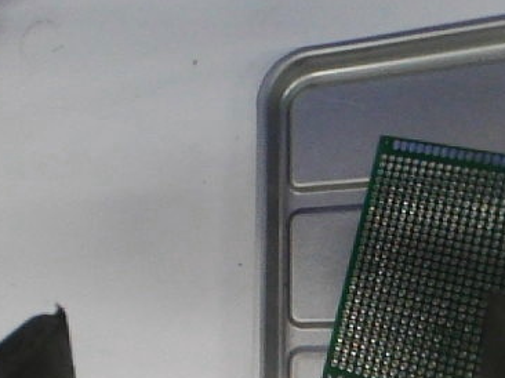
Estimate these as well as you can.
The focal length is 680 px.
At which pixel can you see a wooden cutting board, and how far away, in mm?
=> I can't find the wooden cutting board in this picture.
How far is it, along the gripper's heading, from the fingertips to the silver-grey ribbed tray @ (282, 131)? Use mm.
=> Roughly 128 mm.
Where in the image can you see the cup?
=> I'd need a view that shows the cup, and this one doesn't.
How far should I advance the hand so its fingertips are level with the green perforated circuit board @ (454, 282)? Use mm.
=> Roughly 81 mm.
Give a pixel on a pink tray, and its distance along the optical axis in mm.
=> I can't find the pink tray in this picture.
